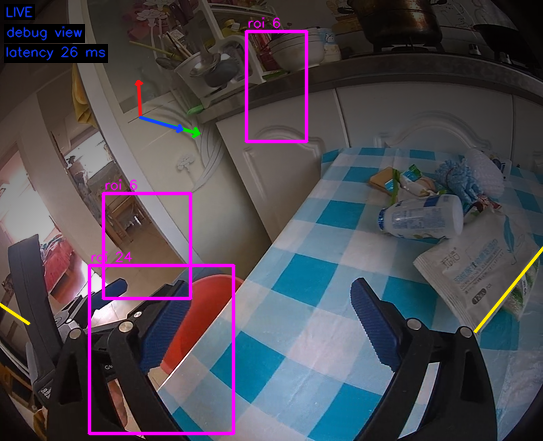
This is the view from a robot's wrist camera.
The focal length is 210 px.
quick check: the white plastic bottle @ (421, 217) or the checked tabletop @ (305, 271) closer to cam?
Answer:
white plastic bottle
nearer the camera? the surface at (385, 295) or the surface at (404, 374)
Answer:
surface at (404, 374)
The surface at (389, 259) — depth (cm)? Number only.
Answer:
19.5
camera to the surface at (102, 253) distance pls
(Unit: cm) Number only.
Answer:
181.5
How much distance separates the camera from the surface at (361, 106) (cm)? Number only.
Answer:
35.5
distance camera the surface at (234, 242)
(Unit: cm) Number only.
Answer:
85.1
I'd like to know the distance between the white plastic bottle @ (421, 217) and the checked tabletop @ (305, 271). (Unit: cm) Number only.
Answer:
13.3
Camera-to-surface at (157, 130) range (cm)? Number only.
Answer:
53.4
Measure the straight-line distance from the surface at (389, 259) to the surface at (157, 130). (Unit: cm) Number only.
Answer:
67.7
